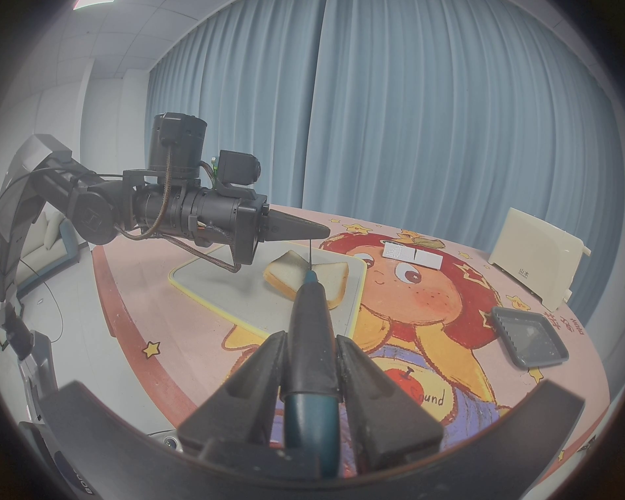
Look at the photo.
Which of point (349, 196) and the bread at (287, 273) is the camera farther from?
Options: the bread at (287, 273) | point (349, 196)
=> point (349, 196)
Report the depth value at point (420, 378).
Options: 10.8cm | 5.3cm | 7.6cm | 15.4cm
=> 10.8cm
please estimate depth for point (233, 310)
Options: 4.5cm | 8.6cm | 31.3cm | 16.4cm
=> 16.4cm
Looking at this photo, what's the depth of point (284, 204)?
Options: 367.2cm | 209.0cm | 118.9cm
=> 118.9cm
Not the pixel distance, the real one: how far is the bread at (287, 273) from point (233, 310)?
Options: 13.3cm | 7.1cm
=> 7.1cm
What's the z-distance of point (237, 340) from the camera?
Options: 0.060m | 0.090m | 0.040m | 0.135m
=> 0.135m
